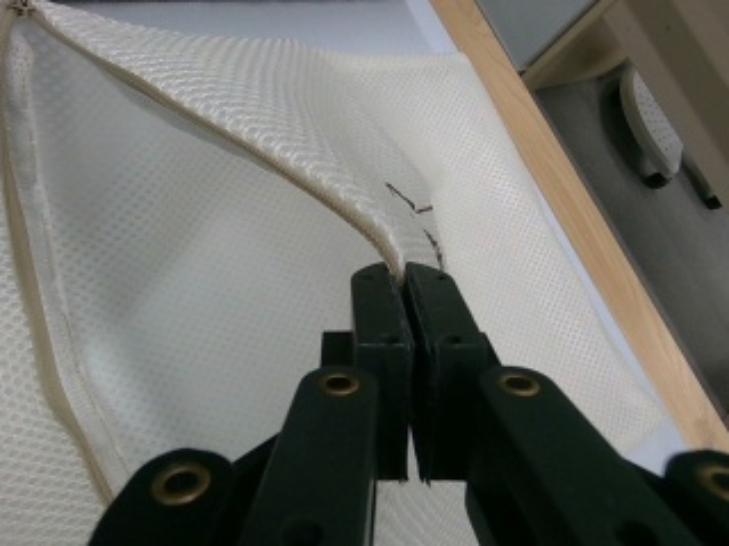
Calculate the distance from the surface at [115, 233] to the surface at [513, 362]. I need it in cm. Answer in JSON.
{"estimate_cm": 21.8}
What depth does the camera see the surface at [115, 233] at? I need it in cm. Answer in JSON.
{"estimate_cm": 20.3}
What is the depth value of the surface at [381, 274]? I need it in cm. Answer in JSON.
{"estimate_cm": 11.7}
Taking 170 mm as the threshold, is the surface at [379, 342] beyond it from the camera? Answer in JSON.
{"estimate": false}
